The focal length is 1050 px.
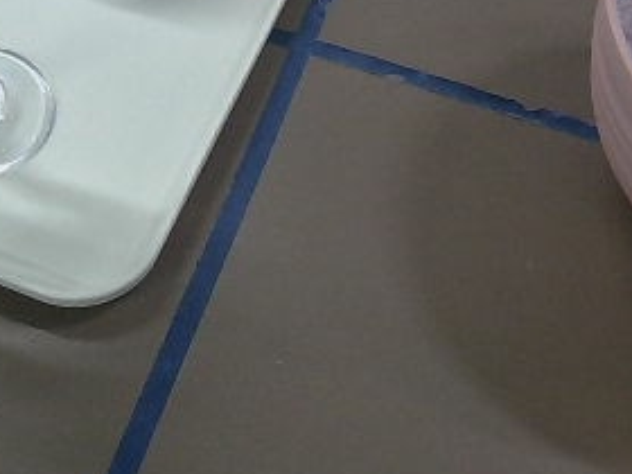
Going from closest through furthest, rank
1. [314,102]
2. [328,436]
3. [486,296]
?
[328,436] < [486,296] < [314,102]

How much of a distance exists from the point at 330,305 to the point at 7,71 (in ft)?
0.564

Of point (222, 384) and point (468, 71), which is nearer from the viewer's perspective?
point (222, 384)

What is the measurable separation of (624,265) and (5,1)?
288 millimetres

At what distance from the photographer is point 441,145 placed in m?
0.451

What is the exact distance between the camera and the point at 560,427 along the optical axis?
391 millimetres

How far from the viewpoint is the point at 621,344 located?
0.413 meters

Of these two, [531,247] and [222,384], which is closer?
[222,384]

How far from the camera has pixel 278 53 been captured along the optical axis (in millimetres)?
467

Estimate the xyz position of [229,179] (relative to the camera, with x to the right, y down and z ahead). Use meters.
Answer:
(-0.036, -0.024, 0.429)

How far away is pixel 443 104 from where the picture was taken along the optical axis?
0.462m

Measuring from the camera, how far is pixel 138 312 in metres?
0.393

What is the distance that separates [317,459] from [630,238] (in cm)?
16.2

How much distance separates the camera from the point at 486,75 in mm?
474

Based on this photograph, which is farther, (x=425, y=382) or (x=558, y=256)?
(x=558, y=256)

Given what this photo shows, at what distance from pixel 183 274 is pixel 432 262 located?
9.8 centimetres

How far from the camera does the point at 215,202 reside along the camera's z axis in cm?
42.2

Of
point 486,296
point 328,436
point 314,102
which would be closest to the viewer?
point 328,436

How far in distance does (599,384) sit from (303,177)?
0.454ft

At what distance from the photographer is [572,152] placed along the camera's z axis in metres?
0.458

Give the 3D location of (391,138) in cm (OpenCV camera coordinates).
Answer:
(3.2, -4.2, 45.0)

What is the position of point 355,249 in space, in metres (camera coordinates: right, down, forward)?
(0.015, 0.005, 0.419)

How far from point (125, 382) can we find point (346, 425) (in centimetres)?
8.1
